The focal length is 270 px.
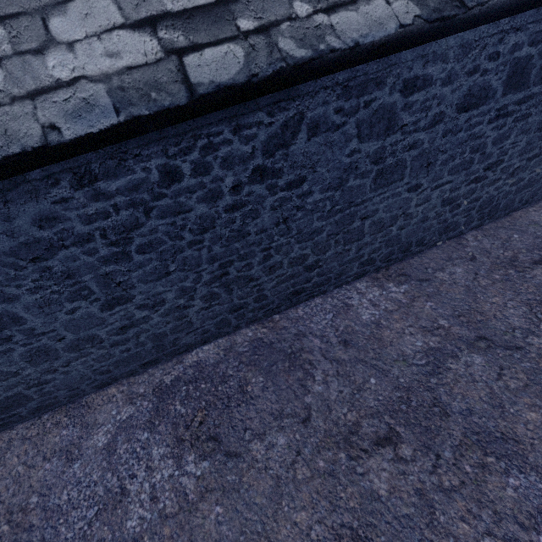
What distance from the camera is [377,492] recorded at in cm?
237

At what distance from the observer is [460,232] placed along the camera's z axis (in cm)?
435

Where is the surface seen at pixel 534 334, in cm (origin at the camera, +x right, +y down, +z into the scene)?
(297, 71, 305)

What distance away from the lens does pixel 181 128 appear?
2229 millimetres

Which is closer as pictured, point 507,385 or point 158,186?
point 158,186

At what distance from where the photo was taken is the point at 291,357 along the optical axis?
136 inches

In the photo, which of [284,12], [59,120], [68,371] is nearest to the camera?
[59,120]

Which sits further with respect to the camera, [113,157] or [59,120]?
[113,157]

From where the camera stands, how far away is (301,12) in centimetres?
210

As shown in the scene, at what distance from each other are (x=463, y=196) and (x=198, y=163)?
369 cm

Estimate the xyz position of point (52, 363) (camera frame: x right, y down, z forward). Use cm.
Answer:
(-256, 108, 317)

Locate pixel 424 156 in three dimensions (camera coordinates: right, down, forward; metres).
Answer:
(1.82, -1.36, 3.20)

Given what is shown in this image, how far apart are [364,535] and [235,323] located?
250cm

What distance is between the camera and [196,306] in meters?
3.39

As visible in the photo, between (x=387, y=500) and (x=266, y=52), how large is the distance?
375cm

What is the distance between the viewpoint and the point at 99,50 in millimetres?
1939

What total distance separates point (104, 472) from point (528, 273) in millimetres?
5731

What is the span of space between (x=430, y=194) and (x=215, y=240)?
290cm

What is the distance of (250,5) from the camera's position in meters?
2.08

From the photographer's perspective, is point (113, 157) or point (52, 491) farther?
point (52, 491)

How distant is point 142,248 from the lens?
270 cm

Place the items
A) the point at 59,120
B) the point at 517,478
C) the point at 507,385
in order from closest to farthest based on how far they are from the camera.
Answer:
the point at 59,120
the point at 517,478
the point at 507,385

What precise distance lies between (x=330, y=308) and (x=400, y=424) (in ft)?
5.27
